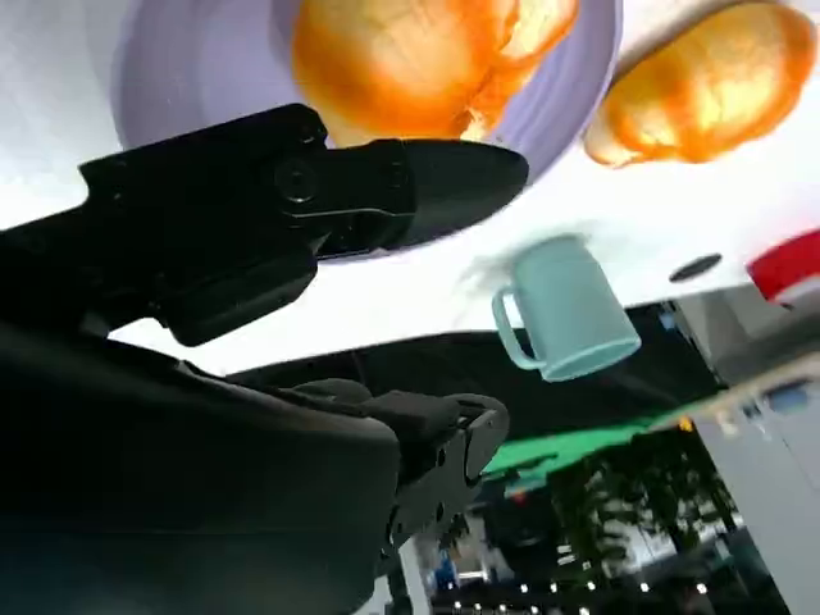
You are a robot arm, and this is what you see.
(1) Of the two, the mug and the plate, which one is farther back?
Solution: I'd go with the mug.
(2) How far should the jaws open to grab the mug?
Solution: Probably around 9.4 centimetres.
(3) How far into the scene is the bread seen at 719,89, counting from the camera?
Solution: It's roughly 22.7 centimetres from the lens.
